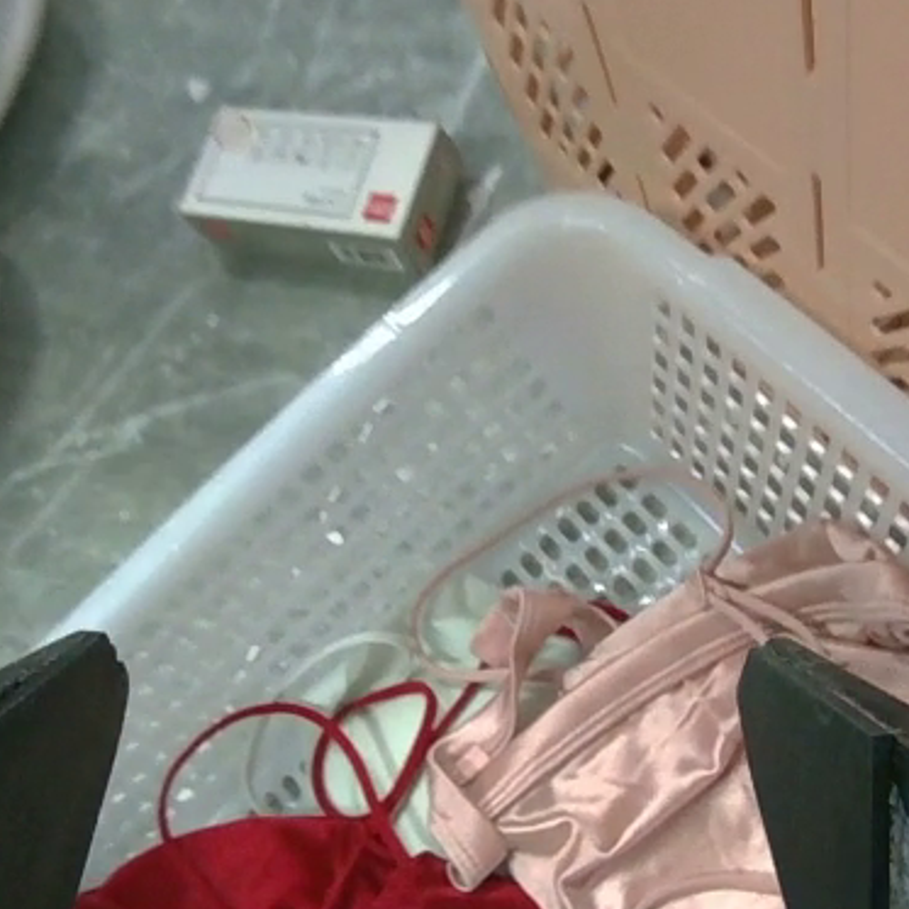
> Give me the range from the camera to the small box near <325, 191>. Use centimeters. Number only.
44.0
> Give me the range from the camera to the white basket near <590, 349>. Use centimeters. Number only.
35.5
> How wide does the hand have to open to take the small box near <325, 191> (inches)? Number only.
2.5
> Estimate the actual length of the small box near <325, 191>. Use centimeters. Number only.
11.8
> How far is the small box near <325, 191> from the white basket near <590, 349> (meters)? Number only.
0.154
